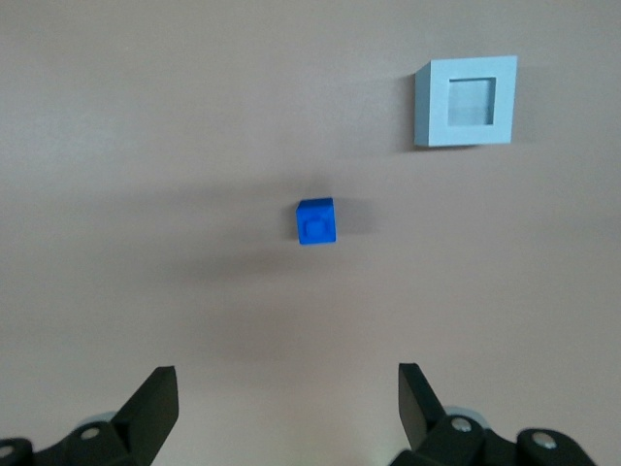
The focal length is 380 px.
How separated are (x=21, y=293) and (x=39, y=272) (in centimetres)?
5.0

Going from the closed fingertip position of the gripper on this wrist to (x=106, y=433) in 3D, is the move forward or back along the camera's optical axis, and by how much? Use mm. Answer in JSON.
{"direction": "back", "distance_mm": 58}

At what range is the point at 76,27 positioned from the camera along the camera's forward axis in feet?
1.571

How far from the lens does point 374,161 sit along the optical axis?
1.653 feet

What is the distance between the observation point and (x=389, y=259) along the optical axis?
0.537 metres

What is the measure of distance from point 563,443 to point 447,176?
452mm

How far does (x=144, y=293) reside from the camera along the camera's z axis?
569 mm

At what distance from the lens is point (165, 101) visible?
49.7 cm

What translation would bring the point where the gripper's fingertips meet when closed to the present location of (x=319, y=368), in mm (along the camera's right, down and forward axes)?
(17, 159, 432)

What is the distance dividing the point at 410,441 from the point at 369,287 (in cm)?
42.7

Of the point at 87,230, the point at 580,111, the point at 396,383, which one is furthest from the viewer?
the point at 396,383

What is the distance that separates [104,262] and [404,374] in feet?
1.797

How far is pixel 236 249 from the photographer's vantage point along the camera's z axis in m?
0.544

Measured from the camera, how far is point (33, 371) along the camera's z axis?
2.010ft

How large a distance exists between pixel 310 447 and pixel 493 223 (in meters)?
0.464

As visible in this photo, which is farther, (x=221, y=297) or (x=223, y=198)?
(x=221, y=297)

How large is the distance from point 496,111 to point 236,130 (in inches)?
12.57

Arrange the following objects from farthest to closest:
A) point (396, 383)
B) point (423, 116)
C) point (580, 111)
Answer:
point (396, 383)
point (580, 111)
point (423, 116)

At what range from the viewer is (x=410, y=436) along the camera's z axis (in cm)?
12.1

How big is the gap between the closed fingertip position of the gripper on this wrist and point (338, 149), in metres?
0.387

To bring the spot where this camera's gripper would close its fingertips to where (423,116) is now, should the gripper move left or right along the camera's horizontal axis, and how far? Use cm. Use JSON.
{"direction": "right", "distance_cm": 13.8}

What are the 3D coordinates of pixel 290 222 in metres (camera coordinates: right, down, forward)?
(-0.034, -0.015, 0.531)

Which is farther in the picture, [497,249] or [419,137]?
[497,249]

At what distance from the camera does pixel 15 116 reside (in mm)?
510

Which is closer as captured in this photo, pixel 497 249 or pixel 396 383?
pixel 497 249

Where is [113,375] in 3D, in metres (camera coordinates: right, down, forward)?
(-0.331, 0.232, 0.608)

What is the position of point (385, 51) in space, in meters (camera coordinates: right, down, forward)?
(0.089, -0.229, 0.469)
